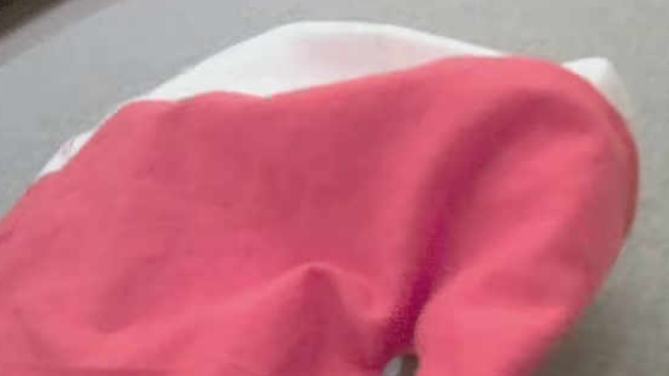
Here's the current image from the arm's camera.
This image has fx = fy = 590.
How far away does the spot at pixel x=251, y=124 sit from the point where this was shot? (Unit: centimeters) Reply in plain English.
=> Estimated at 13.6cm.
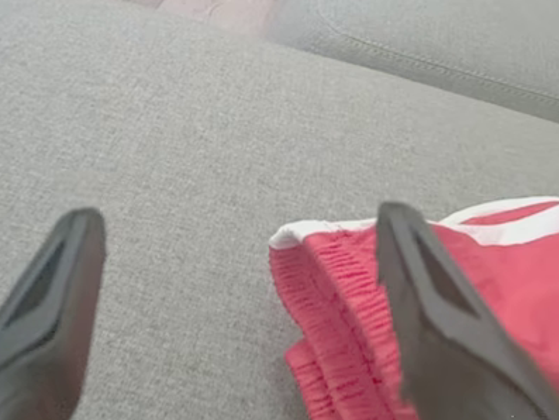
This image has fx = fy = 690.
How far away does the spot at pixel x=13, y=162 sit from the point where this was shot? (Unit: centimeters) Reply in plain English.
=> Estimated at 31.7cm.
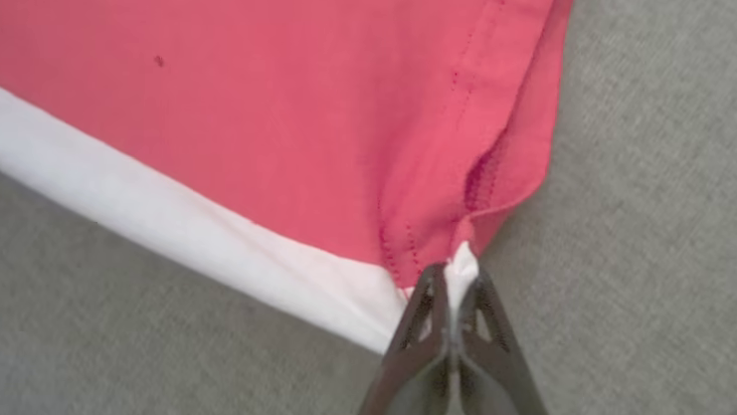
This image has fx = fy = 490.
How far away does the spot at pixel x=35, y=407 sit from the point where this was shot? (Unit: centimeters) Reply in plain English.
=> Estimated at 15.5cm.
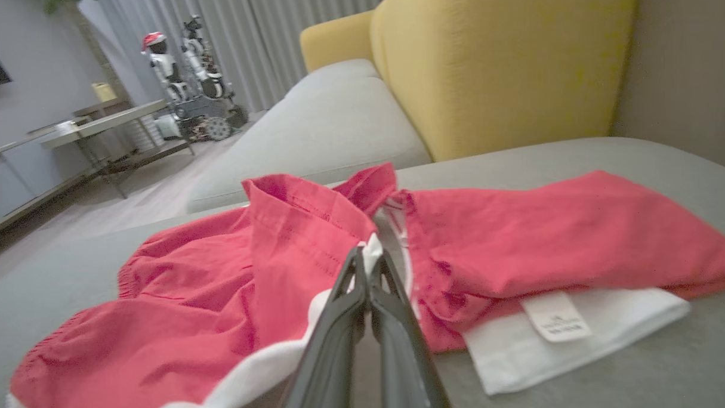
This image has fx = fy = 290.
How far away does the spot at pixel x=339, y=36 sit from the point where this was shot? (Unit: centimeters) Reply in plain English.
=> Estimated at 251.9cm.
